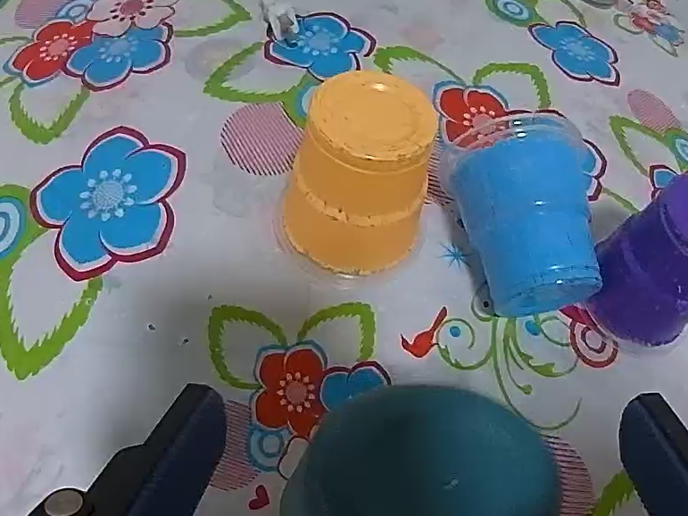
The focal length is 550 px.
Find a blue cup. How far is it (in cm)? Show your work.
Location: (518, 171)
Edge pixels: (463, 222), (588, 206)
Span in the image = √((588 − 463)² + (222 − 206)²) = 126 px
Real span ≈ 6.1 cm
Distance = focal length × real span ÷ span in the image = 550 × 6.1 ÷ 126 = 26.6 cm
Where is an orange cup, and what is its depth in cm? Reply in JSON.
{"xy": [355, 192], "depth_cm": 21.9}
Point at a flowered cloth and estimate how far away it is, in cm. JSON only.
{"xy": [47, 244], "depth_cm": 23.1}
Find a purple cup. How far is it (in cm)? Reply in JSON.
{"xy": [662, 264], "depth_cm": 23.9}
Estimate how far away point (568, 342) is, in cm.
27.5
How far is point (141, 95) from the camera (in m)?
0.298
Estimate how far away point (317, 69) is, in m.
0.347
